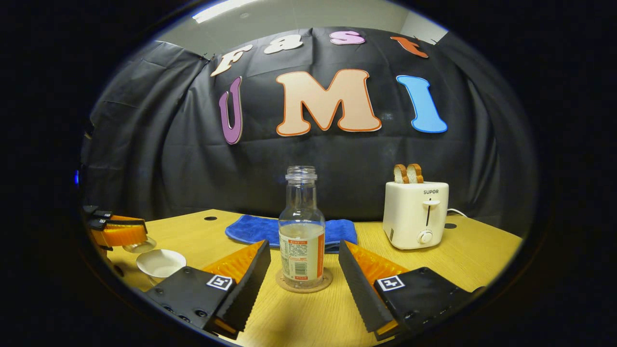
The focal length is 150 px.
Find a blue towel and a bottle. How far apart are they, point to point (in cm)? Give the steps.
Blue towel: pixel (253, 229), depth ≈ 38.0 cm
Bottle: pixel (301, 218), depth ≈ 17.5 cm
Offset in the image plane ≈ 17.8 cm
Depth offset = 38.0 - 17.5 = 20.5 cm
Straight-line distance = √(offset in the image plane² + depth offset²) = √(17.8² + 20.5²) = 27.1 cm
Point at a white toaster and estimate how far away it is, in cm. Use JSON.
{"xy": [416, 200], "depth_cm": 24.4}
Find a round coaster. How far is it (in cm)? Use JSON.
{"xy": [326, 281], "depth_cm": 19.8}
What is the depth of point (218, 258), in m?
0.241
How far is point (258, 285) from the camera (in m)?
0.088
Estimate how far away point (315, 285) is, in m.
0.182
